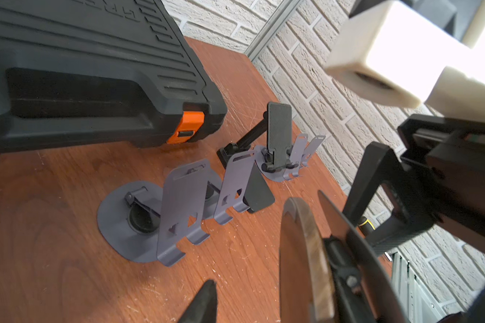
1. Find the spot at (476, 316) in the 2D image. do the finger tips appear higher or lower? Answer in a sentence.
In the 2D image, the finger tips appear higher than the spot at (476, 316).
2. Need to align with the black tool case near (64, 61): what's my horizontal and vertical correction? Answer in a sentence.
Depth aside, aligning with the black tool case near (64, 61) needs a move of 188 mm to the left and 51 mm up.
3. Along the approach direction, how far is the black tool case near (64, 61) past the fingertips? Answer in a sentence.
Measured along the approach axis, the fingertips are short of the black tool case near (64, 61) by 166 mm.
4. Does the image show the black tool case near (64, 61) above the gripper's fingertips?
Yes.
